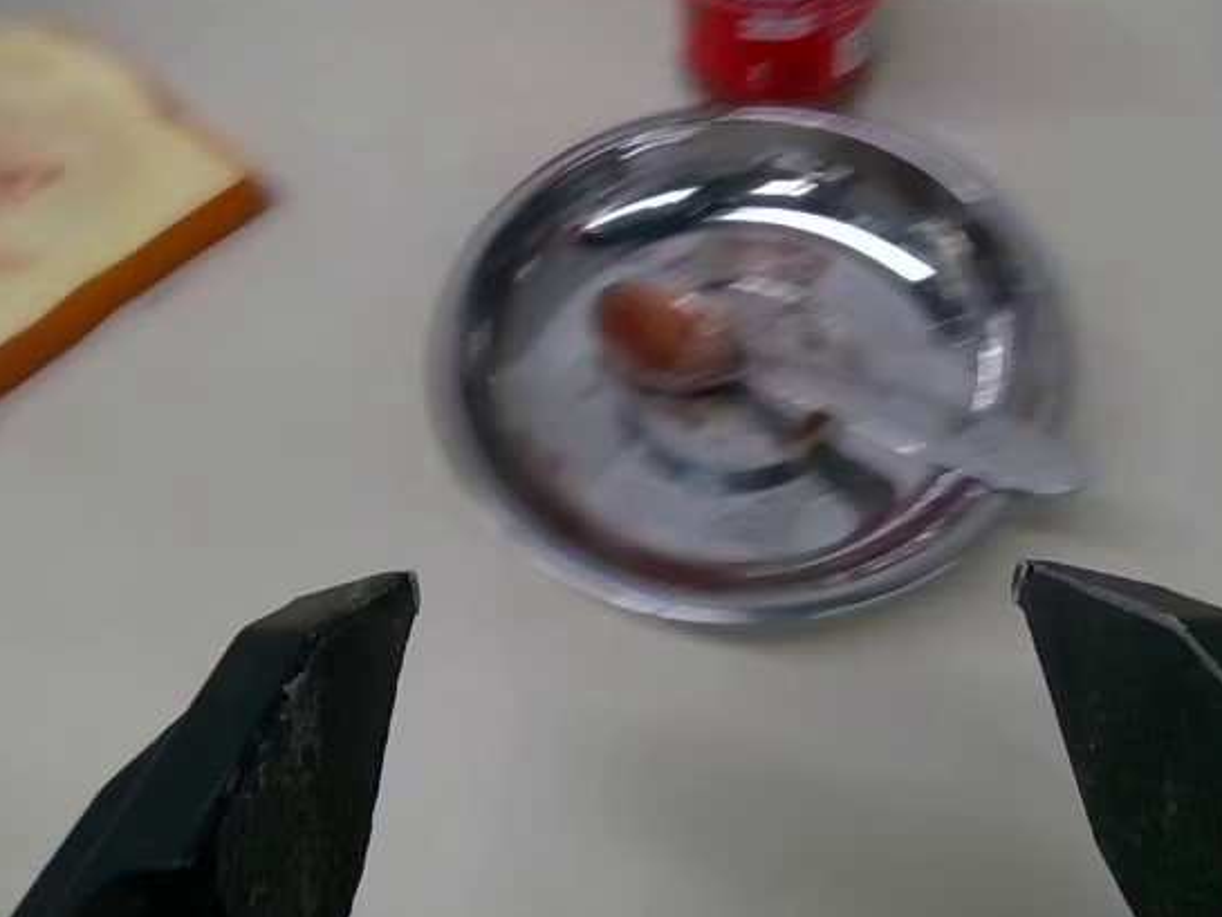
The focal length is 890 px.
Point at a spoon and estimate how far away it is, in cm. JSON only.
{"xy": [676, 344], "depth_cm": 21.0}
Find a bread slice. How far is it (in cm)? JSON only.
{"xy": [68, 187], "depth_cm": 25.4}
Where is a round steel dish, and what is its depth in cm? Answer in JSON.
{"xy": [680, 510], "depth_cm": 19.4}
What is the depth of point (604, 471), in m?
0.20
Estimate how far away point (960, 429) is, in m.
0.19
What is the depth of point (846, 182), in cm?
21.5
